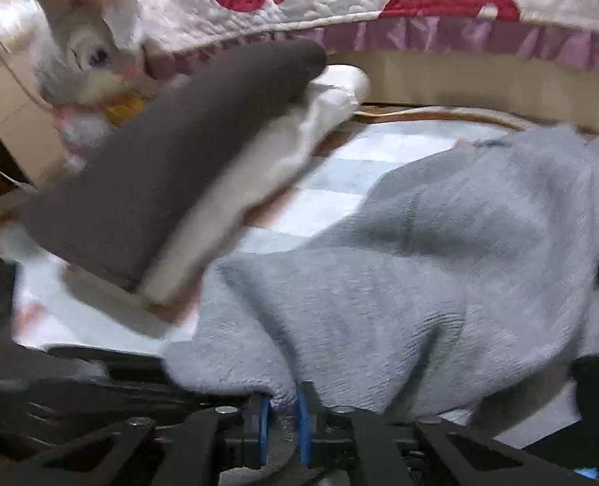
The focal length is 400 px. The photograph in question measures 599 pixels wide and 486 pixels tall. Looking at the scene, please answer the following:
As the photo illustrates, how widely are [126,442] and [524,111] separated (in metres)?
0.521

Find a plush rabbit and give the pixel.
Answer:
[89, 40]

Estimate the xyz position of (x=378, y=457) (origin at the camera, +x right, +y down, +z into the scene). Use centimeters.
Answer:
(1.6, 4.1, 6.9)

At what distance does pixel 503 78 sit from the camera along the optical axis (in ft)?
1.346

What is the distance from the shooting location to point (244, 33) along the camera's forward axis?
22.04 inches

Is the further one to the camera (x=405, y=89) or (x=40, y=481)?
(x=405, y=89)

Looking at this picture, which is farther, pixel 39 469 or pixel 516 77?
pixel 516 77

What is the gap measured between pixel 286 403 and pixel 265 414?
0.013 meters

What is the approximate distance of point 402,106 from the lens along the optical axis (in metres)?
0.534

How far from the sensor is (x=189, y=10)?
1.917ft

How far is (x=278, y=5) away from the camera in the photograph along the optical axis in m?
0.498

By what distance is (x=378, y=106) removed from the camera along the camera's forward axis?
55.9cm

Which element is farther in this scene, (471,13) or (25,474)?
(471,13)

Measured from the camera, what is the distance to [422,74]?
18.41 inches

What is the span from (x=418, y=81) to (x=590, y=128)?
23.1 cm

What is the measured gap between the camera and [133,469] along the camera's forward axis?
0.063 meters

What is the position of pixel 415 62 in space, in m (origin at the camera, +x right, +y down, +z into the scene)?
(0.147, -0.236, 0.460)

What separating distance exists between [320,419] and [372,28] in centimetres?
49.5
